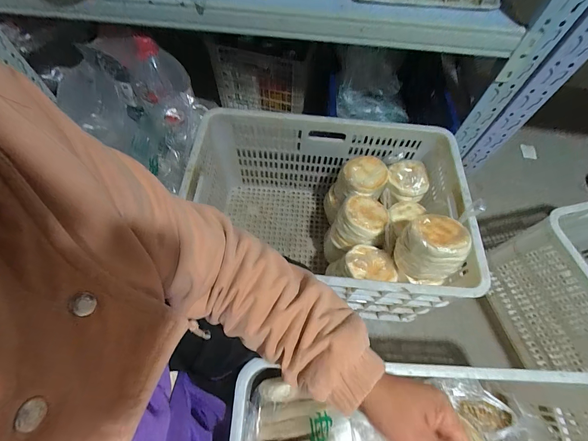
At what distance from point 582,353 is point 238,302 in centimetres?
75.1

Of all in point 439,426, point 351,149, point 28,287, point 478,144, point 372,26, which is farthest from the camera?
point 478,144

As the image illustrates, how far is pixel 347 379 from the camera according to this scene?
0.27m

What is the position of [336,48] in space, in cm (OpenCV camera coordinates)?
(10.5, -42.6, 72.3)

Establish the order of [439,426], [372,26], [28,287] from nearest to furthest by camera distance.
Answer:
[28,287]
[439,426]
[372,26]

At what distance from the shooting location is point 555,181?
1093 millimetres

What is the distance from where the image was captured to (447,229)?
569mm

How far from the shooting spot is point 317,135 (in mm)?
747

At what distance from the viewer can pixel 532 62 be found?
2.145 feet

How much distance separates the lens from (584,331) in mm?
606

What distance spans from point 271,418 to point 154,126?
94.8 centimetres

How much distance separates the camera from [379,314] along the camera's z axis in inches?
30.70

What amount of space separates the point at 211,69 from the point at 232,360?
1008 mm

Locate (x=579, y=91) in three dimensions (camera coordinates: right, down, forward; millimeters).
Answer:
(925, -417, 946)

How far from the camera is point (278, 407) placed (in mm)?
443

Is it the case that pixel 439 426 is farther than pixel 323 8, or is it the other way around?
pixel 323 8

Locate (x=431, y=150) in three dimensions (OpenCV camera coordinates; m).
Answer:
(0.350, -0.178, 0.745)

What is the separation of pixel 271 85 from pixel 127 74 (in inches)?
17.47

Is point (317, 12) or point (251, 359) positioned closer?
point (251, 359)

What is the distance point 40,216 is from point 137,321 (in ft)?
0.21

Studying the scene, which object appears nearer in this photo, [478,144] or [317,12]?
[317,12]

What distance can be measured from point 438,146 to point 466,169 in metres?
0.34

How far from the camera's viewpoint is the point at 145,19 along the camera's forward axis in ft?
2.15
